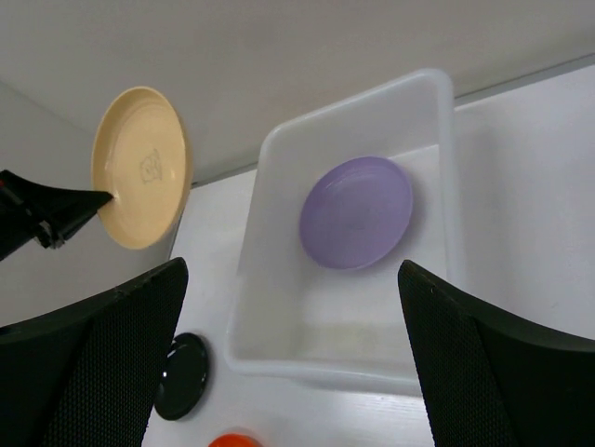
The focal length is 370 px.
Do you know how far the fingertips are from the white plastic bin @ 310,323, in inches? 17.1in
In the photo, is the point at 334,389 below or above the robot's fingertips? below
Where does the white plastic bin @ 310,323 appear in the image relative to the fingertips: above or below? below
